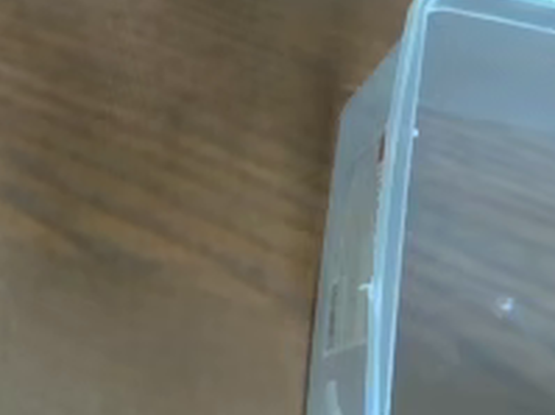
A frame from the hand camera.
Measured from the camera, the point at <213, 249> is thirty-nine centimetres away.
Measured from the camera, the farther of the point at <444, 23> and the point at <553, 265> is the point at <553, 265>.
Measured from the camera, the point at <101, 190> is thirty-eight centimetres away.
